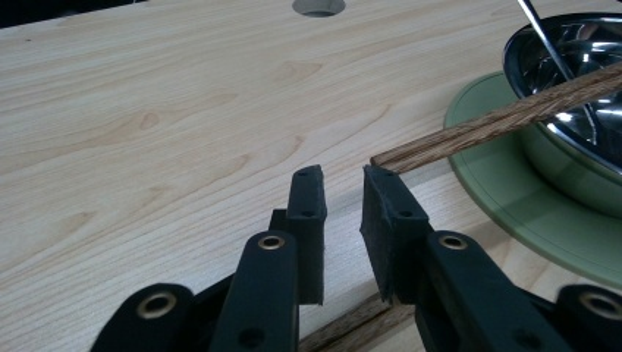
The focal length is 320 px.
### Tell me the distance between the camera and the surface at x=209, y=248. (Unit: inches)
6.7

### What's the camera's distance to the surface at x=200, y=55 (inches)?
11.7

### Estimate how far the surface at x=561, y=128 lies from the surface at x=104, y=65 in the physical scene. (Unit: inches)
13.1

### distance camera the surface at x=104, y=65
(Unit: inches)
10.7

